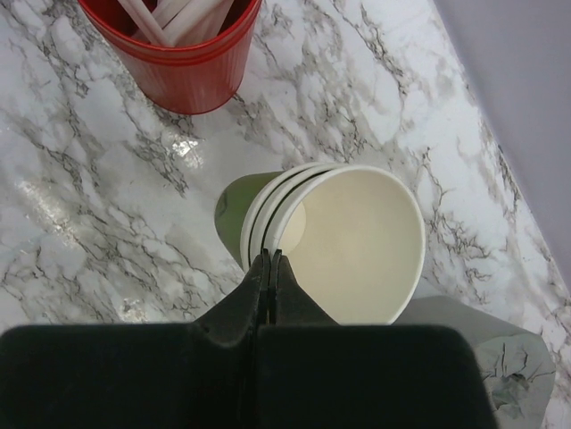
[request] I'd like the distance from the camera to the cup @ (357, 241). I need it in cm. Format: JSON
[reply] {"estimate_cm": 21.1}
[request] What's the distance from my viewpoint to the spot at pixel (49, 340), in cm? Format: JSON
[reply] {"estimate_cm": 3.3}
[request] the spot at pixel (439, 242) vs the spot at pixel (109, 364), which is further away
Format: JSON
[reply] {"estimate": "spot at pixel (439, 242)"}
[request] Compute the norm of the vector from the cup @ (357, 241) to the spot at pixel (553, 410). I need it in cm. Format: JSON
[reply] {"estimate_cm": 44.5}
